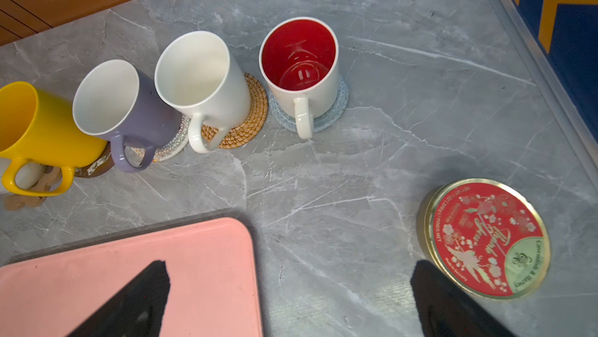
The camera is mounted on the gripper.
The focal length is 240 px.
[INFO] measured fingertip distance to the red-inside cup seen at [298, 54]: 10 inches
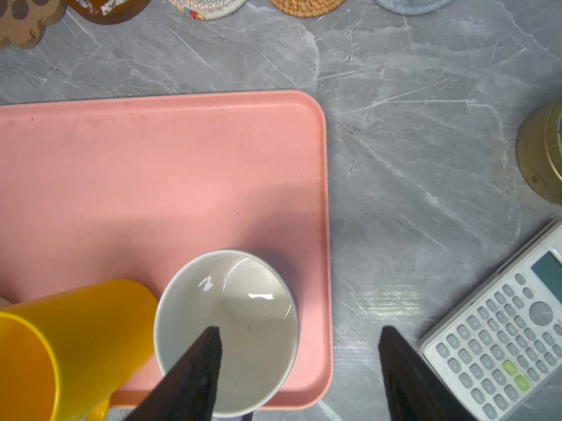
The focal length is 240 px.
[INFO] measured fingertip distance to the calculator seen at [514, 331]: 8 inches
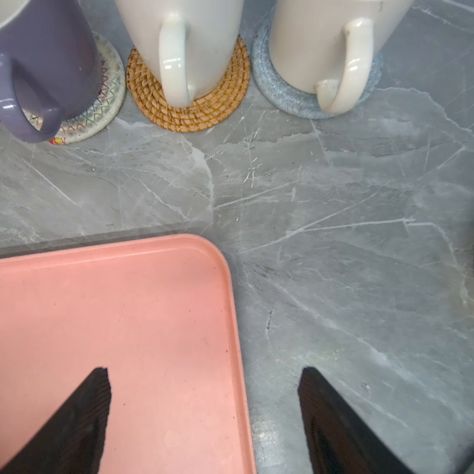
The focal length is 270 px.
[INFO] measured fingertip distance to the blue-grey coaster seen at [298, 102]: 8 inches
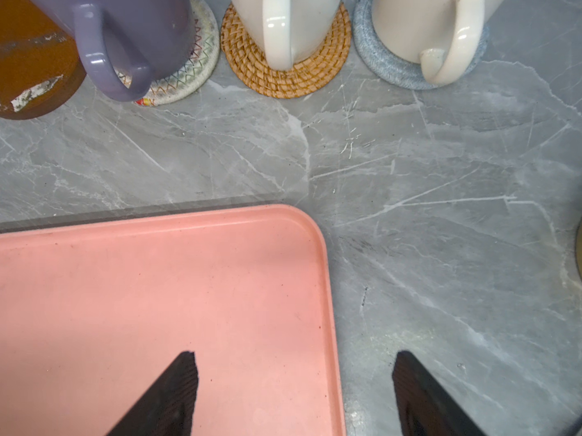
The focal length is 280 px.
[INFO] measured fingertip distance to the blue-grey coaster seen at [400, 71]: 8 inches
